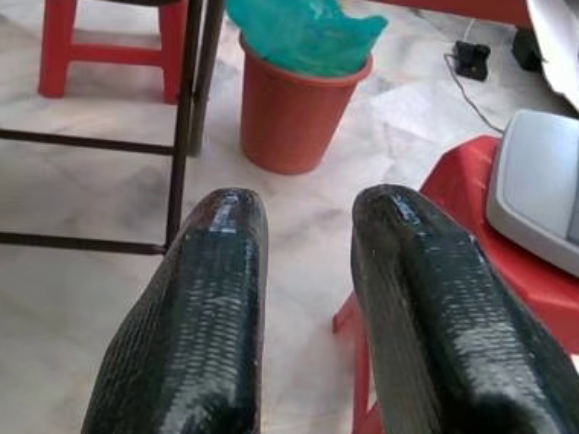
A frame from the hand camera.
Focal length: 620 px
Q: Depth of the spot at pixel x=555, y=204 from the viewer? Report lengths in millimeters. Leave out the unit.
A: 641
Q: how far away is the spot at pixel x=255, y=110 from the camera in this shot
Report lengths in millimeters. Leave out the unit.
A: 1211
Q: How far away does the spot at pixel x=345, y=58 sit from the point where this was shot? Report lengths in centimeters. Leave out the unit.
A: 114.2
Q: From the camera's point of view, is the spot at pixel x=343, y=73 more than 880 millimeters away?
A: Yes.
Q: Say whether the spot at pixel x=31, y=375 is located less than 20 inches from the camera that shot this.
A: No.
